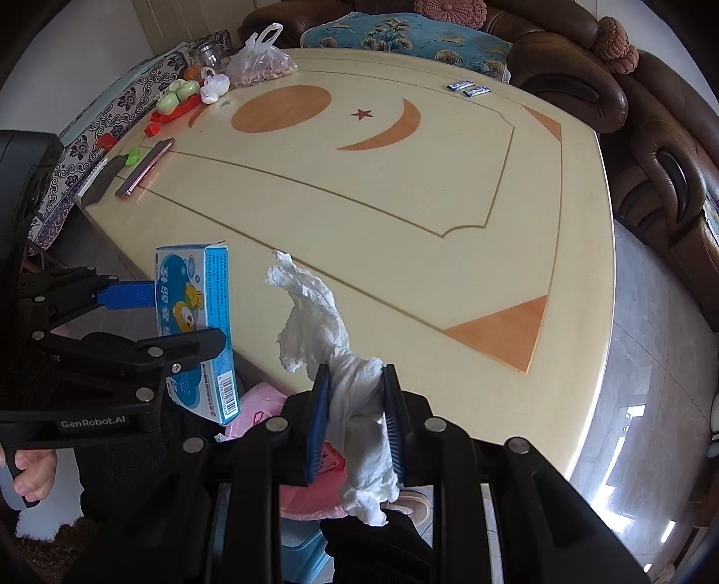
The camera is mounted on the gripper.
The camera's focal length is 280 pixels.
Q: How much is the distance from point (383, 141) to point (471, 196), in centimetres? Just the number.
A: 15.7
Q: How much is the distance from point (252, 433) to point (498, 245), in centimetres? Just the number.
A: 30.8
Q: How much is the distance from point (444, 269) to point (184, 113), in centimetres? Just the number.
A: 74.7
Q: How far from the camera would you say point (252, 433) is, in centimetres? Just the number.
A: 7.3
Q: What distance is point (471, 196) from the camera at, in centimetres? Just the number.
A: 31.3
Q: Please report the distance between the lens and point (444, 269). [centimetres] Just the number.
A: 28.0
